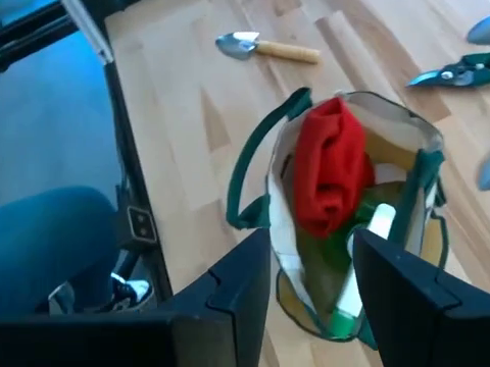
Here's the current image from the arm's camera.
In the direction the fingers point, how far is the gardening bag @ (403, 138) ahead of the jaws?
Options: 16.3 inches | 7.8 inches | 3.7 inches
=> 7.8 inches
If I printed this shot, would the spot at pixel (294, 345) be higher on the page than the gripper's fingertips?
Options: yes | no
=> no
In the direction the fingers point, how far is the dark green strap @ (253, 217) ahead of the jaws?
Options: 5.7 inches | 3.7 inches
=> 5.7 inches
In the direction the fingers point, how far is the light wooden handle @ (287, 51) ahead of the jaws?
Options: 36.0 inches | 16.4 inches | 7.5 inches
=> 16.4 inches
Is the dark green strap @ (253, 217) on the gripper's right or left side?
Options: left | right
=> left
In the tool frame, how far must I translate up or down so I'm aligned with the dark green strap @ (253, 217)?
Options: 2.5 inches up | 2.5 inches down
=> 2.5 inches down
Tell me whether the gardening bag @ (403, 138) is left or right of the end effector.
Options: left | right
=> right
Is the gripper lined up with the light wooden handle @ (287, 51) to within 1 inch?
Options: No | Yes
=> No
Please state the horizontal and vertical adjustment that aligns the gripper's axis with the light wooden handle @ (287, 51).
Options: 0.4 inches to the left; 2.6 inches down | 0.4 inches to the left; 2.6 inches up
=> 0.4 inches to the left; 2.6 inches up
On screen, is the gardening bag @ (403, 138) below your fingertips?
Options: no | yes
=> no
